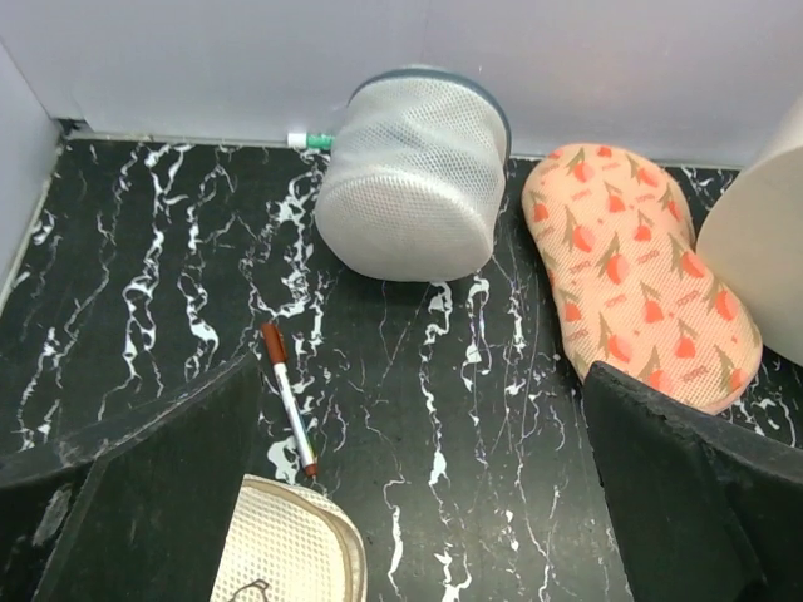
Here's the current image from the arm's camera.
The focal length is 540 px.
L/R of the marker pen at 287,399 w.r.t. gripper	Left.
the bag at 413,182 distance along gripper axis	9.8in.
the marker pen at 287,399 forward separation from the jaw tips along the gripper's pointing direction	5.8in.
